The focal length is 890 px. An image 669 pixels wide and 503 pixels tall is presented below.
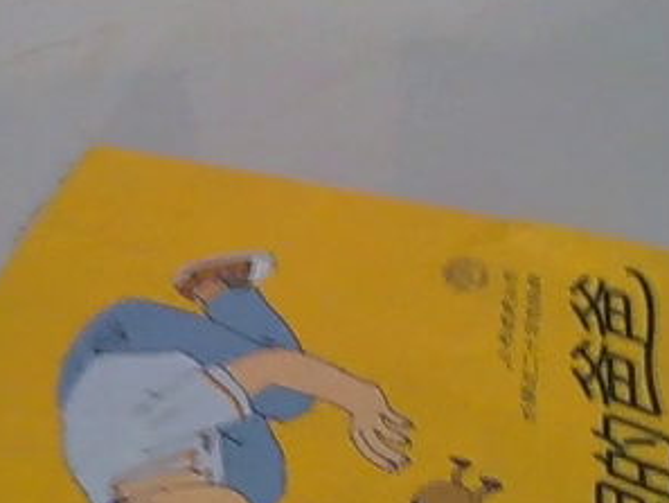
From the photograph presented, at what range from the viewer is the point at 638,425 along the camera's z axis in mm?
175

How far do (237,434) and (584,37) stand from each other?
17.7 centimetres

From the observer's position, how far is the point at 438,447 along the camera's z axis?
17.4cm

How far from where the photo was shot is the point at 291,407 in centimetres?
18.1

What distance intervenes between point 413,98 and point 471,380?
0.366 ft

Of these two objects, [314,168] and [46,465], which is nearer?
[46,465]

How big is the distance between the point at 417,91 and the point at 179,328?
0.12 metres

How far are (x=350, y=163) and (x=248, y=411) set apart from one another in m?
0.09

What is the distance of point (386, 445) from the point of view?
0.17 metres

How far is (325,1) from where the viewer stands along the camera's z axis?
1.015ft

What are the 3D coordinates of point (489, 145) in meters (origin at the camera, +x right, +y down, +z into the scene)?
(0.042, -0.029, 0.252)

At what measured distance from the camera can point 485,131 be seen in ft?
0.84

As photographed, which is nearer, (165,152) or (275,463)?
(275,463)

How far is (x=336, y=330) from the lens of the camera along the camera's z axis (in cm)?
19.3

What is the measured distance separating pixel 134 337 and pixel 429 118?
114 mm

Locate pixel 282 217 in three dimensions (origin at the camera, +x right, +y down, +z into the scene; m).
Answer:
(-0.013, -0.008, 0.217)

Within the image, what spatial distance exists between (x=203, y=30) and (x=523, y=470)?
19.3cm

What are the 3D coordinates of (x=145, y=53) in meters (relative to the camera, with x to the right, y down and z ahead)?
(-0.064, -0.067, 0.295)

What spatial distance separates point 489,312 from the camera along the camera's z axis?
19.4 centimetres

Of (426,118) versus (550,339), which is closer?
(550,339)

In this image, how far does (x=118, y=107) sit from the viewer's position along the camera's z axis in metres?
0.28
